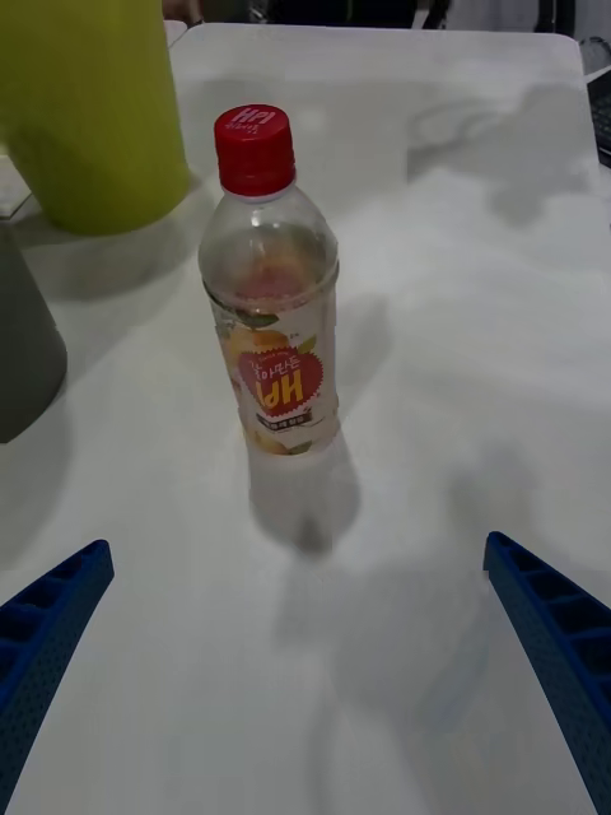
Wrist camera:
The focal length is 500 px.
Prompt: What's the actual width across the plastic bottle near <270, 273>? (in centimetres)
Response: 6.1

